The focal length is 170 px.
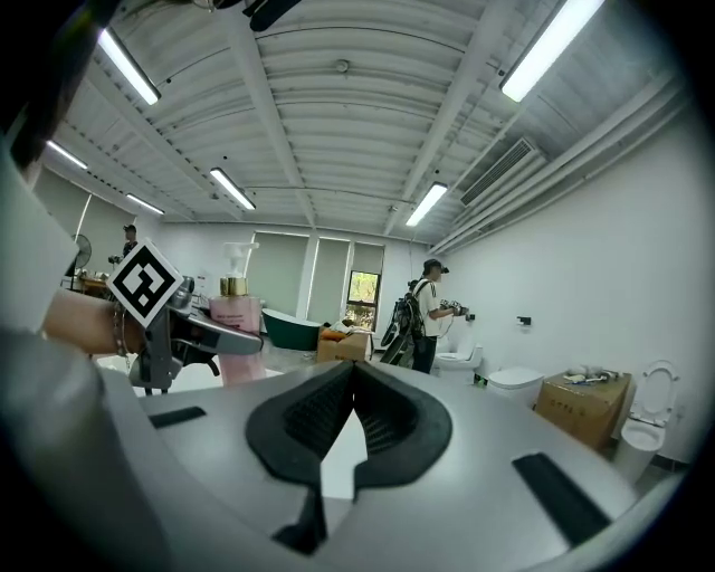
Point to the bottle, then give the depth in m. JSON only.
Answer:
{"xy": [235, 317], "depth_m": 0.164}

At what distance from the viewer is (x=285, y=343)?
2.868m

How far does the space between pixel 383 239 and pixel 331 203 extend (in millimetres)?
1491

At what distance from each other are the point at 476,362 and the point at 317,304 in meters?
3.154

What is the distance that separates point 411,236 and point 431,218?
710 mm

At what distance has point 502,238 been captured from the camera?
2.064m

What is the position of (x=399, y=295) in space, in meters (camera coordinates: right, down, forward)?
(0.916, 0.323, 3.699)

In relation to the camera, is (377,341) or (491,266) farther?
(377,341)

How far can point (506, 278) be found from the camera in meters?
1.939

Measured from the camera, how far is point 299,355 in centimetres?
265.1

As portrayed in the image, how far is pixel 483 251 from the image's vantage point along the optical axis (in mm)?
2474

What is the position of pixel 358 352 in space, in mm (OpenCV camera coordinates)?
(-5, 1019, 2297)

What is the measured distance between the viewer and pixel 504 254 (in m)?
2.011

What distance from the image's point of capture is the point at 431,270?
5.472 ft

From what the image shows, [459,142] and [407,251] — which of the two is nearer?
[459,142]

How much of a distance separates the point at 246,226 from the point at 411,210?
12.704 ft

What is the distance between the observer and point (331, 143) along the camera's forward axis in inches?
63.78

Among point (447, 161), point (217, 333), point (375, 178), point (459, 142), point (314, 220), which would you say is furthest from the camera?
point (314, 220)
